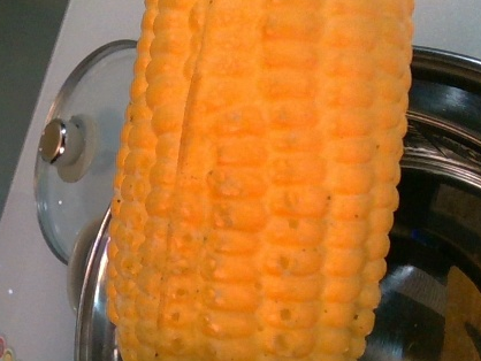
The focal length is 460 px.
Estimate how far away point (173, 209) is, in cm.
6.8
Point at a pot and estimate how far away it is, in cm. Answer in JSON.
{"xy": [471, 298], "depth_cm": 20.7}
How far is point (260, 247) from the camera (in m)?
0.06
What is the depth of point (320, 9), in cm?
6.4
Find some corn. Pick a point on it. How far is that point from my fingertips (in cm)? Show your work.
Where the fingertips would meet: pixel (220, 338), depth ≈ 10.0 cm
Corn: pixel (265, 242), depth ≈ 6.4 cm
Ahead = object depth - fingertip depth = 6.4 - 10.0 = -3.6 cm
Right of the fingertips ≈ 0.3 cm
Down from the fingertips ≈ -2.2 cm
Distance = sqrt(ahead^2 + right^2 + down^2) = sqrt((-3.6)^2 + 0.3^2 + (-2.2)^2) = 4.2 cm
